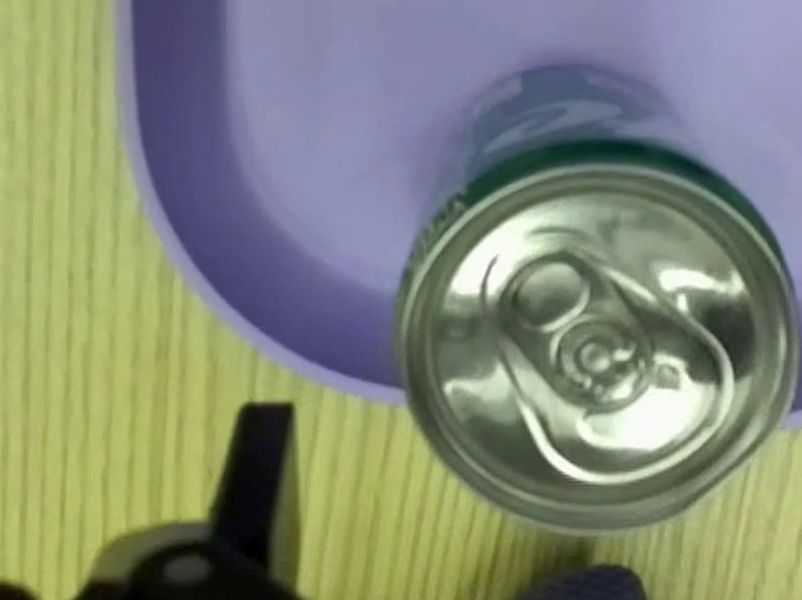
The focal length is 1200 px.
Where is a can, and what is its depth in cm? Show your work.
Pixel: (593, 335)
Edge pixels: (426, 436), (725, 182)
Size in the image = sqrt((725 - 426)^2 + (436 - 182)^2) = 392 px
True size: about 5.4 cm
Distance from the camera = focal length * true size / size in the image = 1200 * 5.4 / 392 = 16.5 cm
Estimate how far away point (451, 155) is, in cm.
26.3
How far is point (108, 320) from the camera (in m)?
0.282
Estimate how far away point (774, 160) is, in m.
0.261
